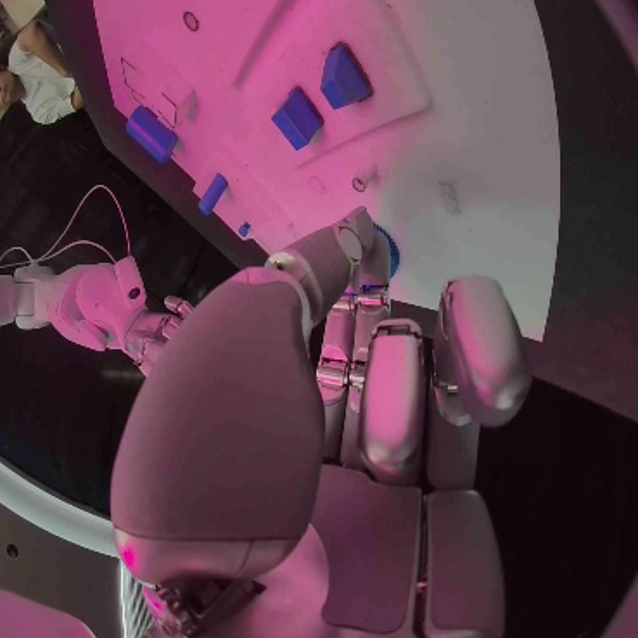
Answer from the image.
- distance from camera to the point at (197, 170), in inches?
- 10.3in.
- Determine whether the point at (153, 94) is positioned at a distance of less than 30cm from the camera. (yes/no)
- Yes.
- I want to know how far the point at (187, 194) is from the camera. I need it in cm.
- 38.6cm.
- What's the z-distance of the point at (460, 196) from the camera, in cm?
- 11.2cm.
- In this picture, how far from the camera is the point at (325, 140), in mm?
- 128mm.
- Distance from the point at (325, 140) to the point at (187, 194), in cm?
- 38.2cm.
